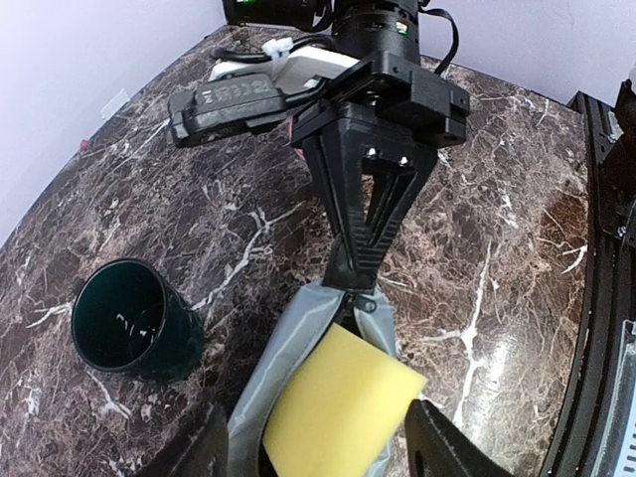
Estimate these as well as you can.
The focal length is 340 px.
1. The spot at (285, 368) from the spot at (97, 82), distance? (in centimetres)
56.4 centimetres
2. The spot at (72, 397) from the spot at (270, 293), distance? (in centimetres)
23.7 centimetres
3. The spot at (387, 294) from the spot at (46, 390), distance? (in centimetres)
36.9 centimetres
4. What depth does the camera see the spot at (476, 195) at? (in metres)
0.336 metres
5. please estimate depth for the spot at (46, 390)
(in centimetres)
26.5 centimetres
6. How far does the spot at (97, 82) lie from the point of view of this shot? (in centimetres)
46.4 centimetres
